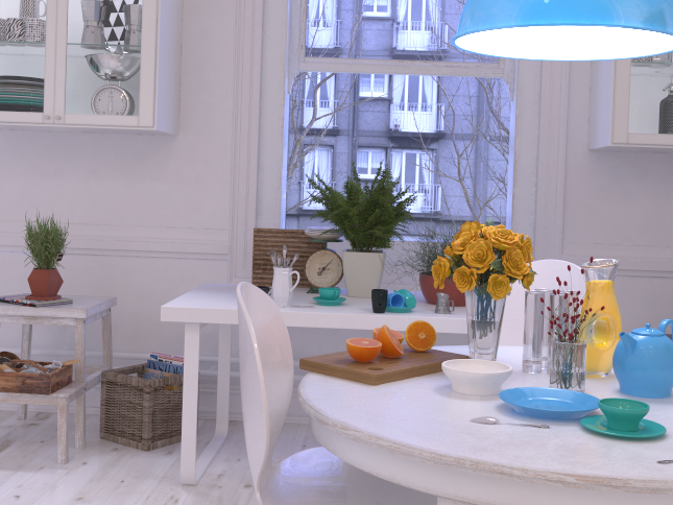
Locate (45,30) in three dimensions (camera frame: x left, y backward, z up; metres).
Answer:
(1.16, -3.68, 0.89)

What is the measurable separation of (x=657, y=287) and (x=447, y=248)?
215 cm

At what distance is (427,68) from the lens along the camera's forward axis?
413cm

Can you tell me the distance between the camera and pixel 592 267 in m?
2.08

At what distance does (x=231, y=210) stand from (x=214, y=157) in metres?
0.25

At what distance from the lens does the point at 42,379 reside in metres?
3.37

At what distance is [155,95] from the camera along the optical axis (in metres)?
3.69

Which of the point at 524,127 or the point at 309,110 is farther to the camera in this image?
the point at 309,110

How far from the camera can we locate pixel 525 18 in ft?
6.65

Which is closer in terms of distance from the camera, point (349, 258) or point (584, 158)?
point (349, 258)

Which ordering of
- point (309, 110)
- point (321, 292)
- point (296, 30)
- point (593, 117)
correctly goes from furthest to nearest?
point (309, 110) > point (296, 30) > point (593, 117) > point (321, 292)

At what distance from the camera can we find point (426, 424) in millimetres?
1648

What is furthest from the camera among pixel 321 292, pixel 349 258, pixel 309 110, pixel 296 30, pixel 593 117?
pixel 309 110

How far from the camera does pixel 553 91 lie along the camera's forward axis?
3.97 metres

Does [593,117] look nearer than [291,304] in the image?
No

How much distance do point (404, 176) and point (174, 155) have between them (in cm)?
351

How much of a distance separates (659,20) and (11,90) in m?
2.63

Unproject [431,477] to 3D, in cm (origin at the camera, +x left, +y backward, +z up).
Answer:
(-15, -151, -36)

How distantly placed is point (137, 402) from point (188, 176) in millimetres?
1027

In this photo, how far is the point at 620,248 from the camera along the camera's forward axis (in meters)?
4.00

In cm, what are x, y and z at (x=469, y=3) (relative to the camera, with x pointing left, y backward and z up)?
(-32, -220, 60)

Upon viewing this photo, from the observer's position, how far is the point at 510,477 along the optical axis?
1417 millimetres

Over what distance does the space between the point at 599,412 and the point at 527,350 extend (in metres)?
0.37
